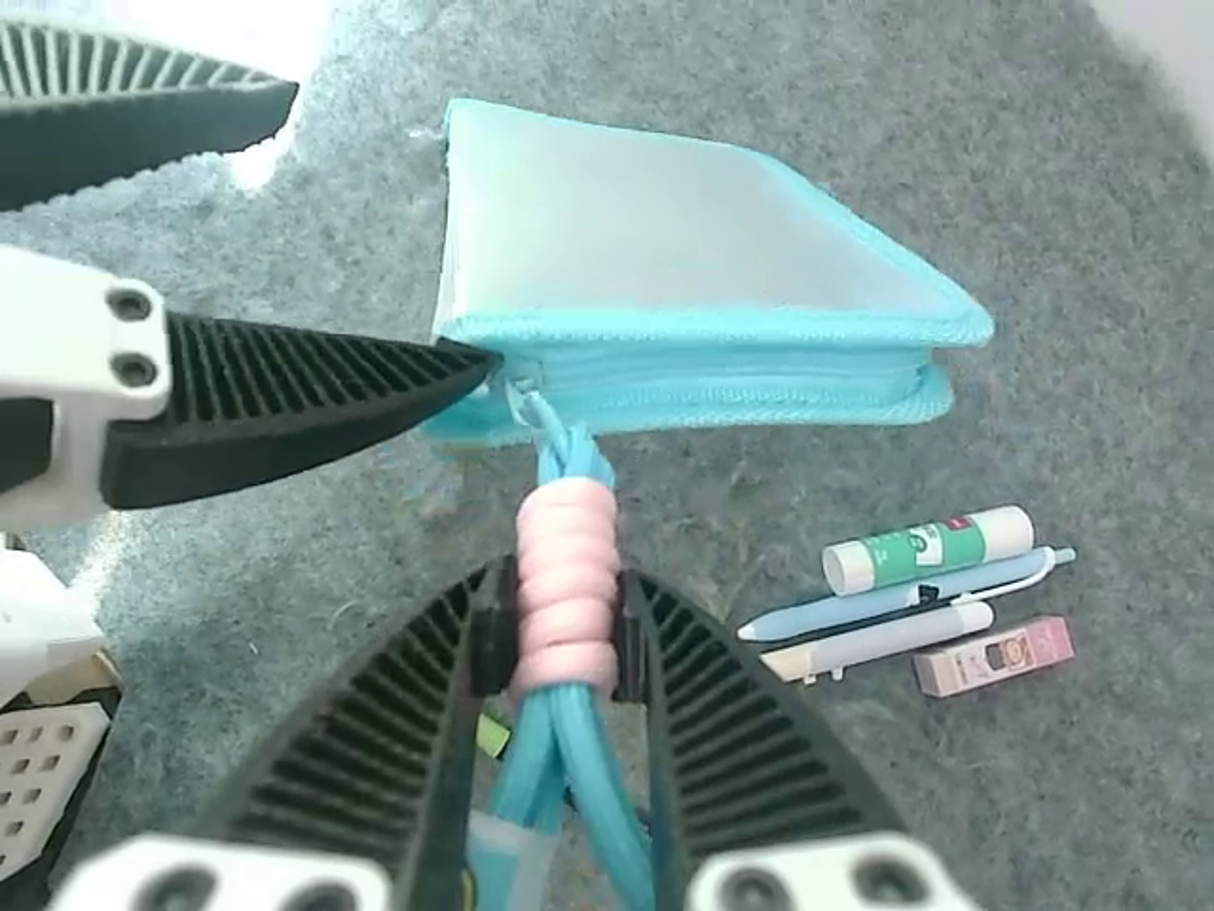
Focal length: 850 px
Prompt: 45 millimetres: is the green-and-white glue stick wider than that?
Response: No

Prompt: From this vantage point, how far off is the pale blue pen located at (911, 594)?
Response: 337 millimetres

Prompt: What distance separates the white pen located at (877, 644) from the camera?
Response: 331 millimetres

